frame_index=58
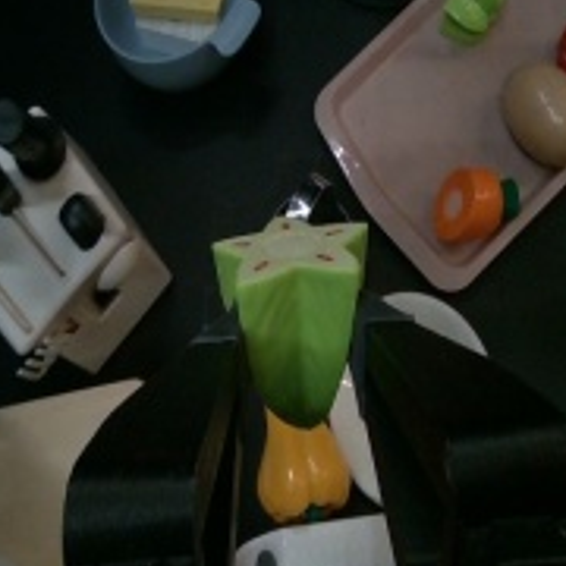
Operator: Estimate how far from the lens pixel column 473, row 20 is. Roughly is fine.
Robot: Around 34 cm.
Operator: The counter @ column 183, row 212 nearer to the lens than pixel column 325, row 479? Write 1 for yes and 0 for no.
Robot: 0
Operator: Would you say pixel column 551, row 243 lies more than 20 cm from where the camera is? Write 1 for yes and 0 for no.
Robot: 1
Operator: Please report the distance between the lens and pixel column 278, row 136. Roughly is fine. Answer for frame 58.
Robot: Around 37 cm.
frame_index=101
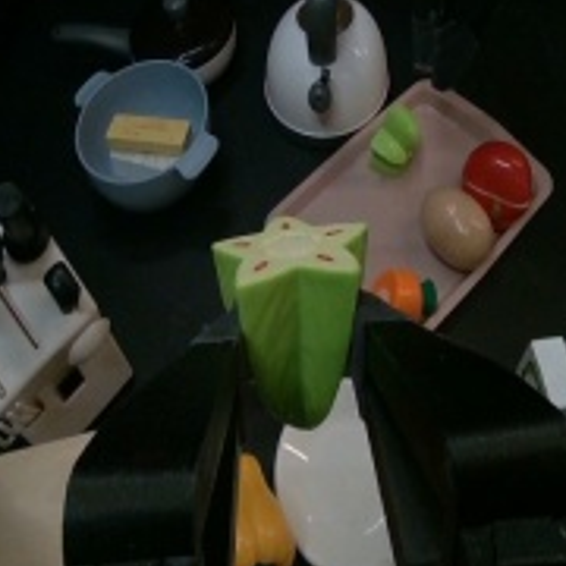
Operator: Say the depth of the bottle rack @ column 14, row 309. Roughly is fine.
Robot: Around 28 cm.
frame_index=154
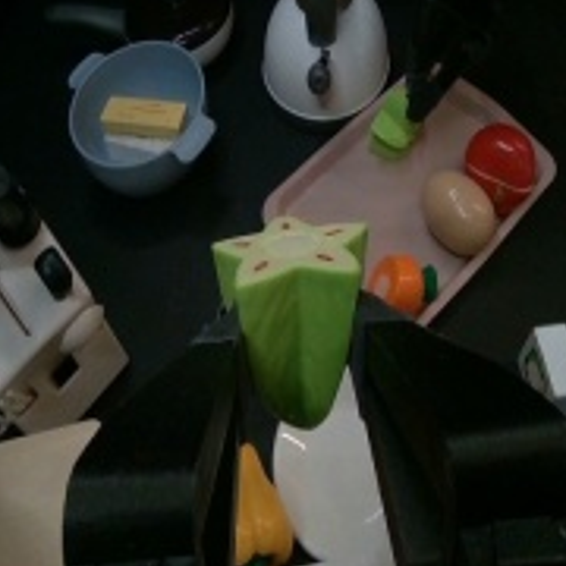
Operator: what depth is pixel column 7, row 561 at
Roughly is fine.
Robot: Around 22 cm.
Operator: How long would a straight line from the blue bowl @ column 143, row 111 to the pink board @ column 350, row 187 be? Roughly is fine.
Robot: Around 19 cm.
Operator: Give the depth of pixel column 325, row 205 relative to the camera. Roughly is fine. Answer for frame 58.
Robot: Around 34 cm.
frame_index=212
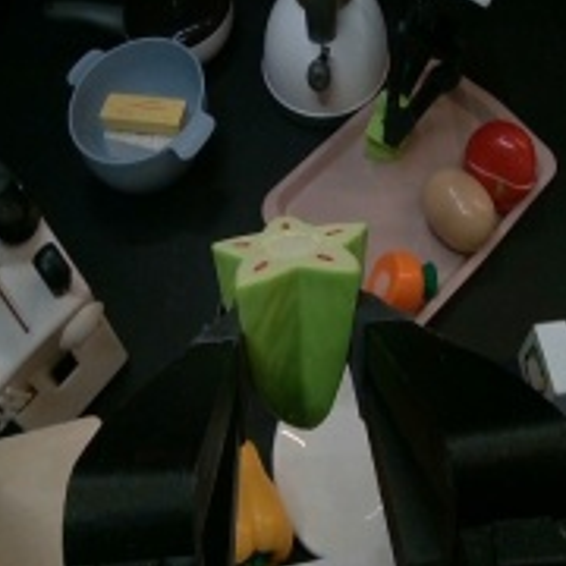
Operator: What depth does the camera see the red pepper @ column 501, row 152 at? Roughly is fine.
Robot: Around 37 cm.
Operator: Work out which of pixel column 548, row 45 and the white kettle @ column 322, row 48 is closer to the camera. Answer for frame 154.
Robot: The white kettle @ column 322, row 48.
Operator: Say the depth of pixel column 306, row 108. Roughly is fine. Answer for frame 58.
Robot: Around 37 cm.
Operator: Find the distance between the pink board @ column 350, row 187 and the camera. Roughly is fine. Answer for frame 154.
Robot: Around 43 cm.
